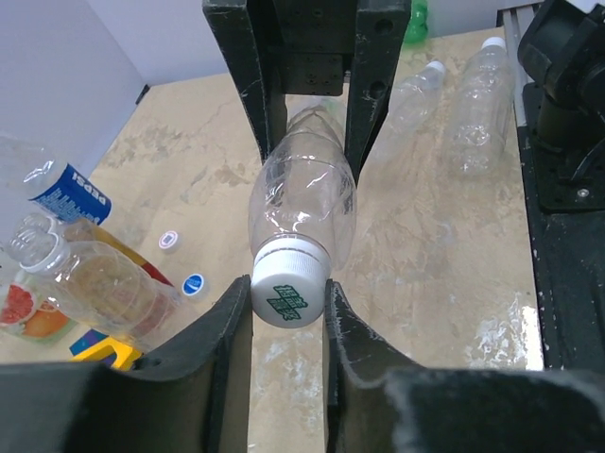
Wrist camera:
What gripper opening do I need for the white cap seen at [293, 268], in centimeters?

2.7

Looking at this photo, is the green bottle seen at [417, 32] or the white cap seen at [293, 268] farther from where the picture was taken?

green bottle

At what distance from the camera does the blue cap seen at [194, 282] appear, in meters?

0.438

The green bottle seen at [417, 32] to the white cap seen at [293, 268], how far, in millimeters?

592

